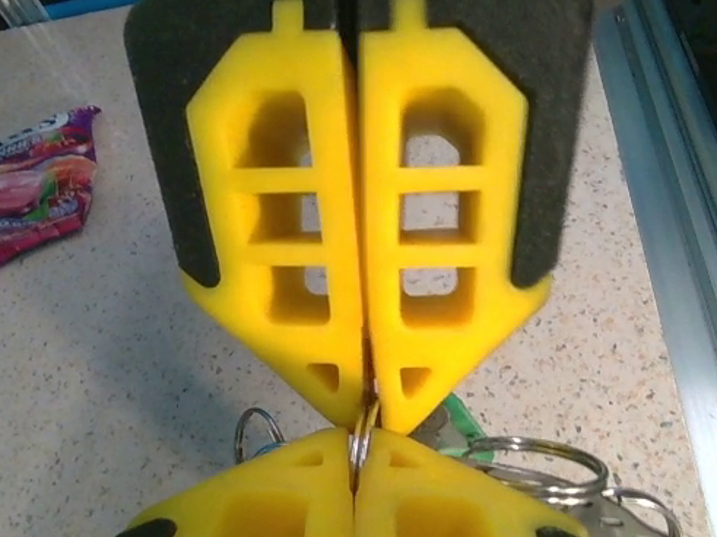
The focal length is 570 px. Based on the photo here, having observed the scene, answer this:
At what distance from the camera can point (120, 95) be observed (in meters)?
0.531

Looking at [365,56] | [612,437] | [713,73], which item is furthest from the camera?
[713,73]

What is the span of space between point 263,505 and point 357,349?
2.5 centimetres

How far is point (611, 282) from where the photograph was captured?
0.291m

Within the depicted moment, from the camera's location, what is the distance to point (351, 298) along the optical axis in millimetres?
80

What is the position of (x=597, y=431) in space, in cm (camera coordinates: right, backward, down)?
(10.4, -24.9, 7.1)

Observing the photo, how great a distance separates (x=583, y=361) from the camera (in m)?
0.270

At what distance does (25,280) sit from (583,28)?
430 mm

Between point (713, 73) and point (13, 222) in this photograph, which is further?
point (13, 222)

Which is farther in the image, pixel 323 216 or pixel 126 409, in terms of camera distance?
pixel 126 409

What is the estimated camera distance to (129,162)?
0.459 metres

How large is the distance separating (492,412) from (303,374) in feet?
0.649

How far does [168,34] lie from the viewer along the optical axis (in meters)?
0.067

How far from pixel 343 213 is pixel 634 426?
0.732ft

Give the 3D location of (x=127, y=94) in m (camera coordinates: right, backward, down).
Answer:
(-0.219, -0.529, -0.166)

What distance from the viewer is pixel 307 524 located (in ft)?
0.214

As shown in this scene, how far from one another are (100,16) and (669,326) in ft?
2.247

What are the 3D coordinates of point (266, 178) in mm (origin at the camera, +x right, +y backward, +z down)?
(-12, -74, -12)

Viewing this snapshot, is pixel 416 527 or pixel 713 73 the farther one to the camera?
pixel 713 73

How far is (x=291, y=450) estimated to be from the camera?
0.082 meters

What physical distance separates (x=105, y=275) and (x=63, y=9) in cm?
54.2

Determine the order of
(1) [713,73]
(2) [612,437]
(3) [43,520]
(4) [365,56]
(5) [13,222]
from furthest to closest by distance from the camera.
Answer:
(5) [13,222]
(1) [713,73]
(3) [43,520]
(2) [612,437]
(4) [365,56]

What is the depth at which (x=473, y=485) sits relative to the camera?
0.073m
